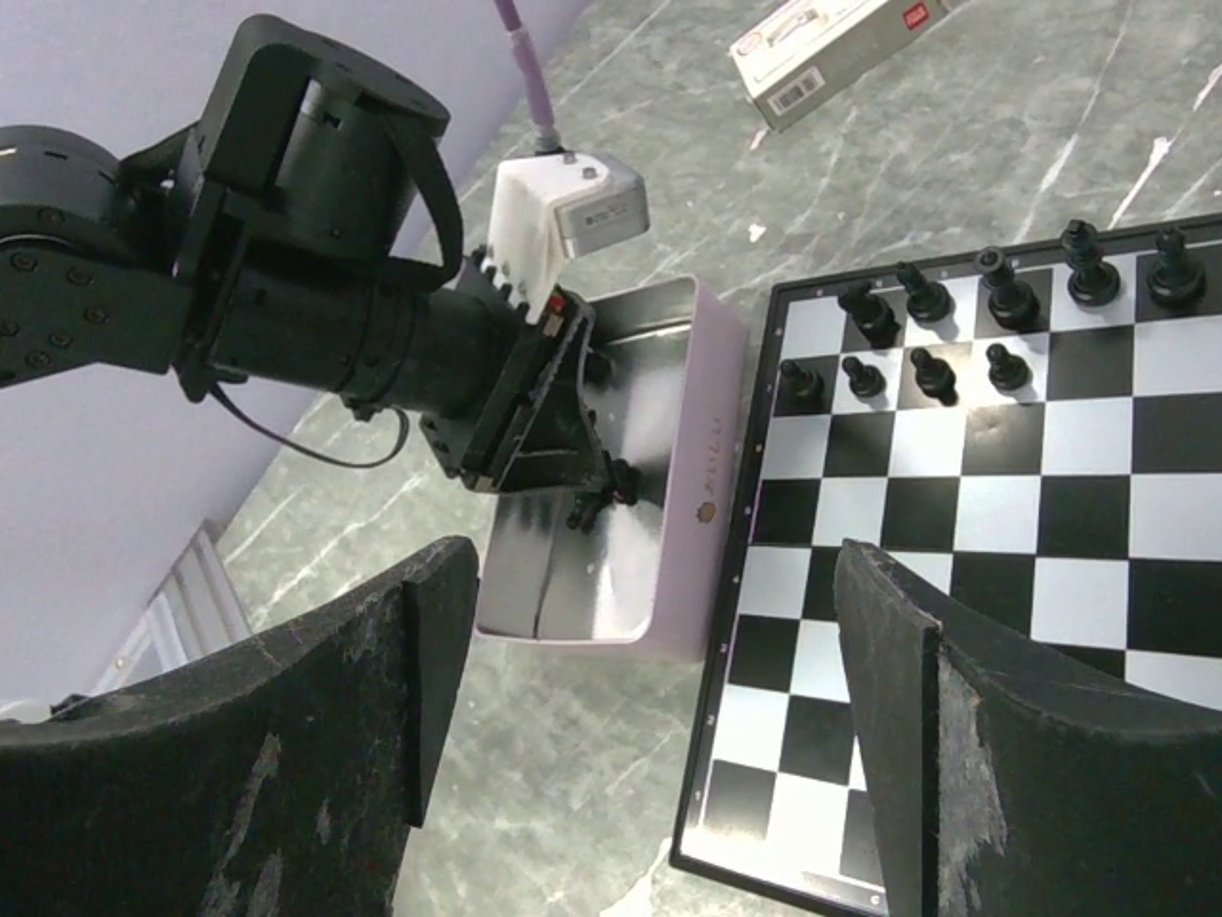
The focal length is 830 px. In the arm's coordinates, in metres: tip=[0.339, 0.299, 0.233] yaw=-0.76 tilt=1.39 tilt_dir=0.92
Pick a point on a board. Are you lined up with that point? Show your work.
Board: pixel (1198, 507)
Spot straight below the gripper: (975, 727)
Error right in the image ≈ 0.089 m
Error up in the image ≈ 0.065 m
Image right, in the arm's axes = (cos(yaw), sin(yaw)) = (cos(-0.76), sin(-0.76)) = (0.725, -0.689)
Image up, in the arm's axes = (-sin(yaw), cos(yaw)) = (0.689, 0.725)
Move = error right × image right + error up × image up = 0.089 × (0.725, -0.689) + 0.065 × (0.689, 0.725) = (0.109, -0.014) m
Target = tip + move = (0.339, 0.299) + (0.109, -0.014) = (0.448, 0.285) m
Distance to move = √(0.109² + (-0.014)²) = 0.110 m
Lined up (within 0.02 m)? 0.110 ≥ 0.02, so no
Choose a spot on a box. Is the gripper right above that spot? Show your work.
Box: pixel (816, 46)
Spot straight below the gripper: (975, 727)
Error right in the image ≈ -0.022 m
Error up in the image ≈ 0.366 m
Image right, in the arm's axes = (cos(yaw), sin(yaw)) = (cos(-0.76), sin(-0.76)) = (0.725, -0.689)
Image up, in the arm's axes = (-sin(yaw), cos(yaw)) = (0.689, 0.725)
Move = error right × image right + error up × image up = -0.022 × (0.725, -0.689) + 0.366 × (0.689, 0.725) = (0.236, 0.281) m
Target = tip + move = (0.339, 0.299) + (0.236, 0.281) = (0.575, 0.580) m
Distance to move = √(0.236² + 0.281²) = 0.367 m
Lined up (within 0.02 m)? 0.367 ≥ 0.02, so no
